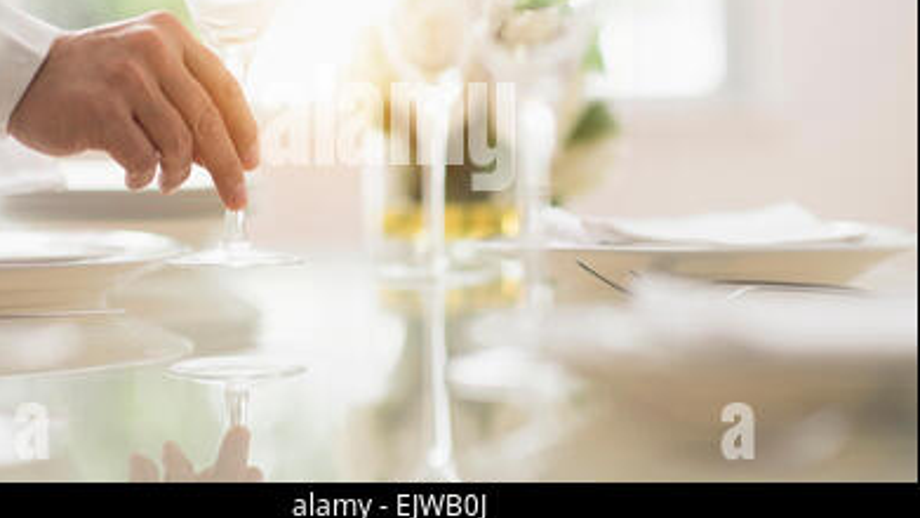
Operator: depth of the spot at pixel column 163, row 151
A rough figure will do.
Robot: 106 cm
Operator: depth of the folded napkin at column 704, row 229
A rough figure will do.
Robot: 103 cm
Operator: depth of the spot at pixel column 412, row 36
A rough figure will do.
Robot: 116 cm
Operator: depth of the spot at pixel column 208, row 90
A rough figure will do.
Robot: 111 cm
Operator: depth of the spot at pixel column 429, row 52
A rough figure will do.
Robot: 116 cm
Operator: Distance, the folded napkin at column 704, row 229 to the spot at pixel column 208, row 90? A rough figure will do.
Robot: 30 cm
